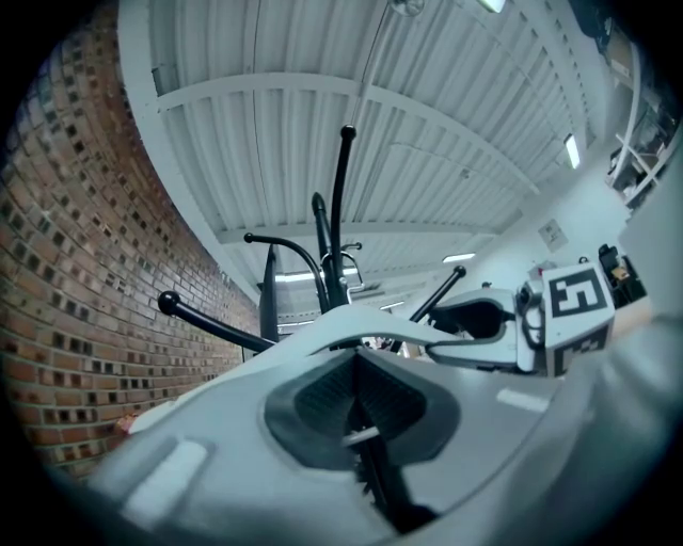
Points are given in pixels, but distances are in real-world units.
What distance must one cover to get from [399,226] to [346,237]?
797 millimetres

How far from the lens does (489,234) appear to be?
2.854 m

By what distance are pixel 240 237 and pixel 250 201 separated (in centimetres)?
44.6

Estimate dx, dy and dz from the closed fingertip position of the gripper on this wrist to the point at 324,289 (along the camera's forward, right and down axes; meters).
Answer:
(0.124, -0.042, -0.025)

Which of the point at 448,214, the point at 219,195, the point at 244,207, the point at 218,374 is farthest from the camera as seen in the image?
the point at 448,214

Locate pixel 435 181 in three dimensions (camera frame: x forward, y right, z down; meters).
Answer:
(1.634, 1.041, -1.056)

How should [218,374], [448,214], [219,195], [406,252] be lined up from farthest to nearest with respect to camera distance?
1. [406,252]
2. [448,214]
3. [219,195]
4. [218,374]

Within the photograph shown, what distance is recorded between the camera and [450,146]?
48.05 inches

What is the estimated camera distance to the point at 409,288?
462.9 cm

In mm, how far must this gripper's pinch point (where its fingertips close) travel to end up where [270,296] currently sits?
220

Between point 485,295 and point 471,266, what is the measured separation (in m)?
4.826

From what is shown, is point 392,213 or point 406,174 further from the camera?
point 392,213

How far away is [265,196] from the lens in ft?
4.452

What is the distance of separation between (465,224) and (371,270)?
210.8 cm

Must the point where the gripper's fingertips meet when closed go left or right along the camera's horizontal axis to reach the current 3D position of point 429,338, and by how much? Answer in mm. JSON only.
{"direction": "right", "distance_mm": 83}

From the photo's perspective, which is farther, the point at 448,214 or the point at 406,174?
the point at 448,214

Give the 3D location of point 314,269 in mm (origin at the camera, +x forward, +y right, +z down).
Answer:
(244, -52, -2)

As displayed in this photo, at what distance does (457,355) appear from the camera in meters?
0.135

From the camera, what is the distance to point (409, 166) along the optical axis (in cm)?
140.9

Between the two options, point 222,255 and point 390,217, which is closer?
point 222,255

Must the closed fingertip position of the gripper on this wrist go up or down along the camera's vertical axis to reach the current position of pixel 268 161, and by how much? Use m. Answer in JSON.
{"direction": "up", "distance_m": 0.938}

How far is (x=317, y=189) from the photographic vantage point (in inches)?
57.32

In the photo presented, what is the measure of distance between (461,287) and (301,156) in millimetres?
4926

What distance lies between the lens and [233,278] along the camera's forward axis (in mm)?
1681

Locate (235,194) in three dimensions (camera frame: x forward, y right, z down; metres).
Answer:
(1.227, -1.038, -0.702)

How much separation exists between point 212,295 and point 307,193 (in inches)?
51.71

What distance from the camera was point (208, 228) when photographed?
119.1cm
